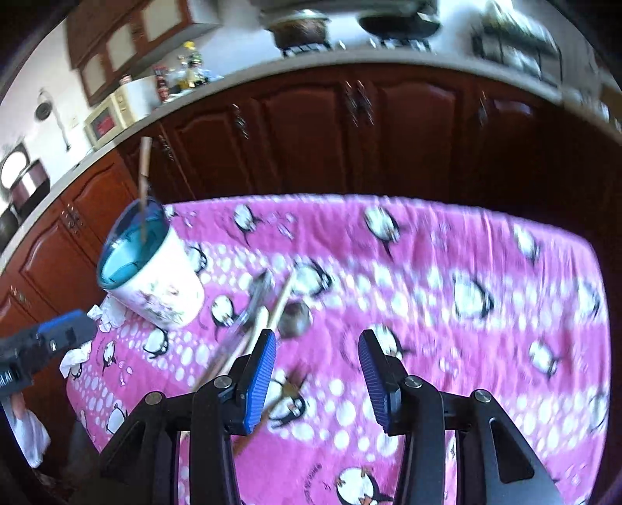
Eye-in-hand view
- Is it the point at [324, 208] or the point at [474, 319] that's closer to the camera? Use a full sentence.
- Weighing the point at [324, 208] against the point at [474, 319] for camera distance, the nearer is the point at [474, 319].
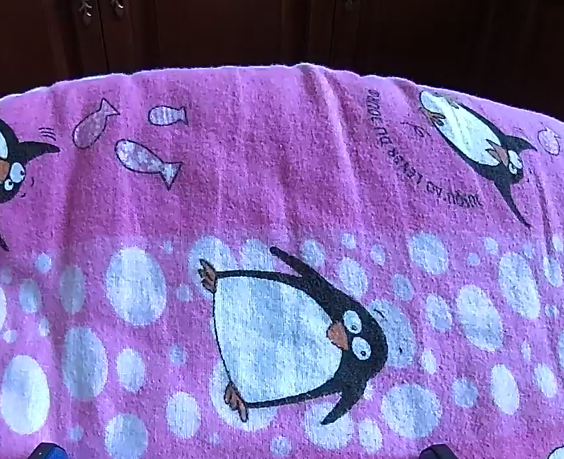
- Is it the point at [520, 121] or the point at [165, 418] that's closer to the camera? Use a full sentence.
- Weighing the point at [520, 121] against the point at [165, 418] for camera distance, the nearer is the point at [165, 418].
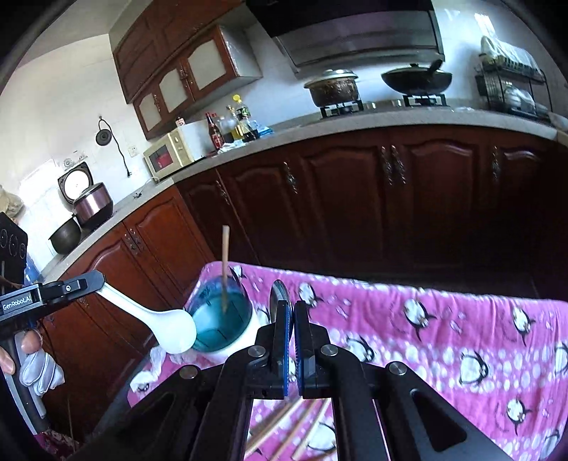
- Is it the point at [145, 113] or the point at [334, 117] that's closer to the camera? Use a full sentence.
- Weighing the point at [145, 113] against the point at [334, 117] for camera distance, the nearer is the point at [334, 117].
